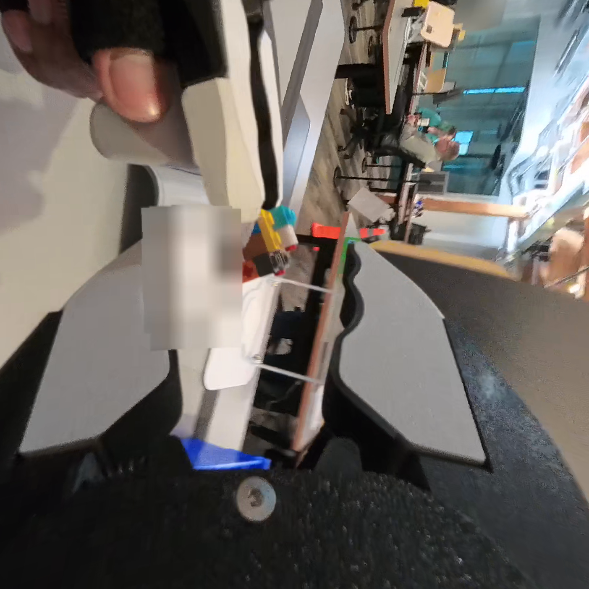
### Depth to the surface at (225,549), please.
About 1.9 in.

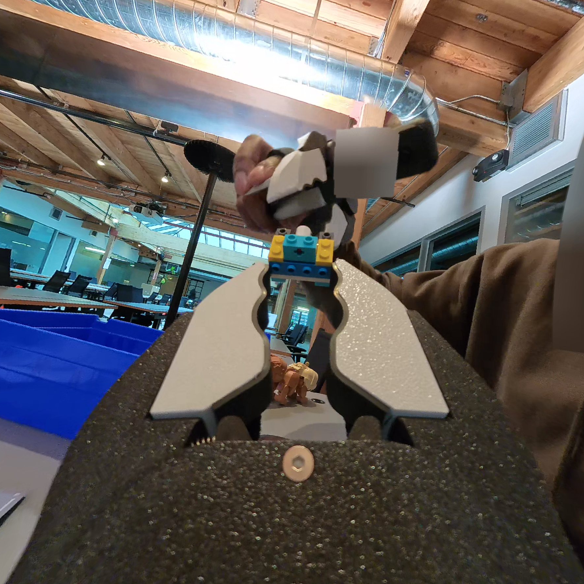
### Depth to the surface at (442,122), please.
About 81.4 in.

